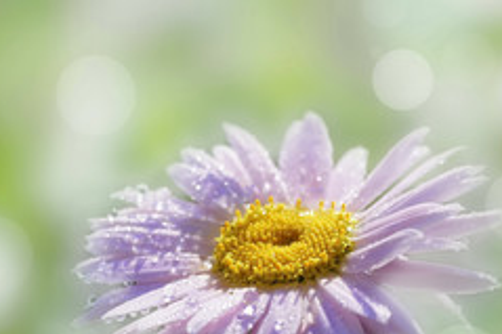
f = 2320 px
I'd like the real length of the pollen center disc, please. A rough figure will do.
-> 17 mm
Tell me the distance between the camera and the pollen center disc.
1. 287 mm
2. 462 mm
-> 1
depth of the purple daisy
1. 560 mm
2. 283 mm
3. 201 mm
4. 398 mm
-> 2
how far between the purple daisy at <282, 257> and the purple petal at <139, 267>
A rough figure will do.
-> 18 mm
